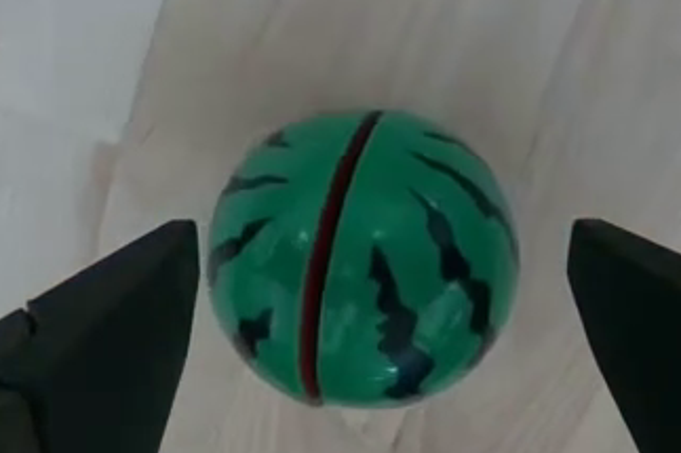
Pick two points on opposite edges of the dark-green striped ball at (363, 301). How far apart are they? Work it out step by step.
Real size ≈ 5.7 cm
Opposite edges: (363, 110), (363, 407)
Apparent size = 407 - 110 = 297 px
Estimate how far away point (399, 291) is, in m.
0.117
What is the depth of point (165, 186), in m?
0.176
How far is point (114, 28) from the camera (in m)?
0.166
